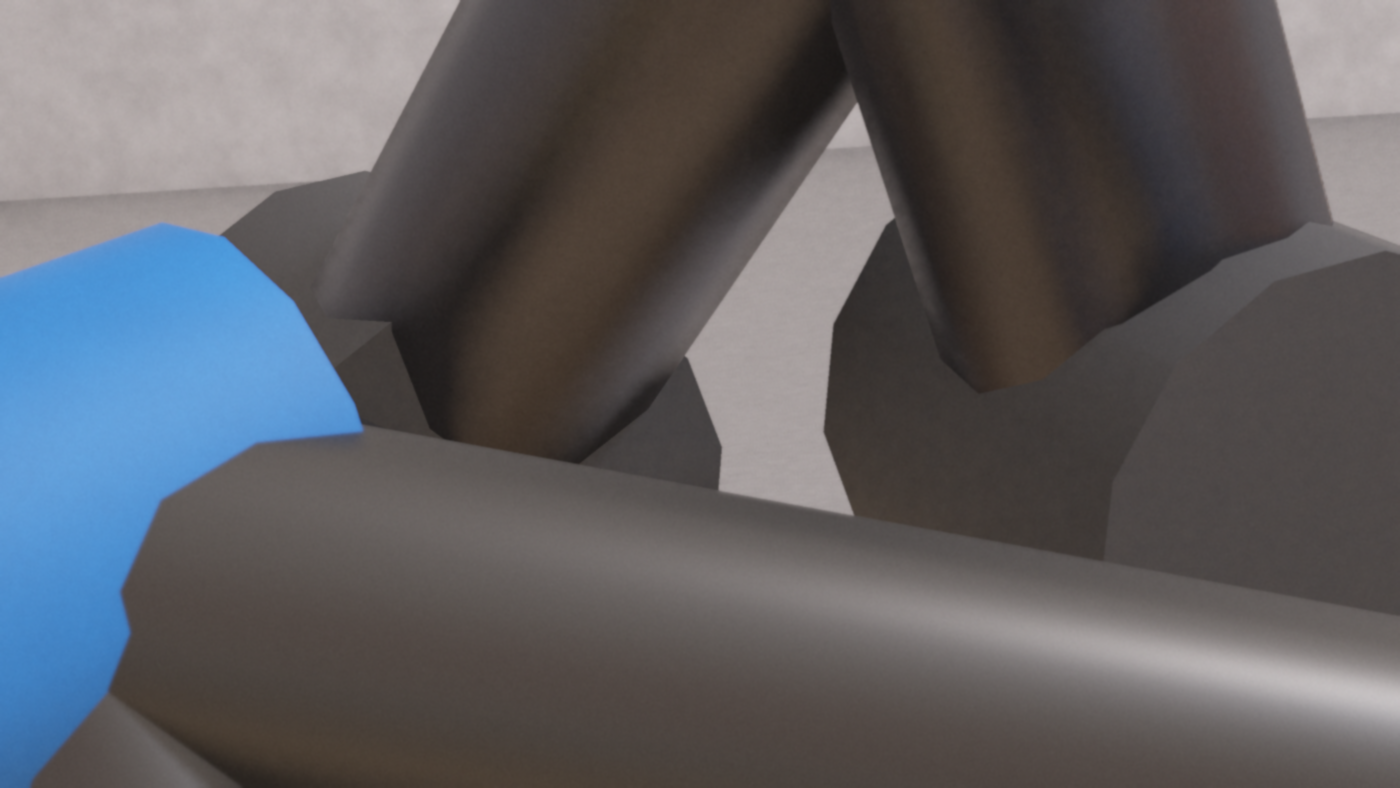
<question>How far into the scene is the spot at 1136,39, counting from the camera in cm? Return JSON.</question>
<answer>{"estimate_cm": 48.8}</answer>
<question>quick check: the spot at 338,83 or the spot at 284,570 closer to cam? Return JSON.</question>
<answer>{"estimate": "spot at 284,570"}</answer>
<question>Which object has the greater depth, the spot at 626,421 or the spot at 166,159? Return JSON.</question>
<answer>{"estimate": "spot at 166,159"}</answer>
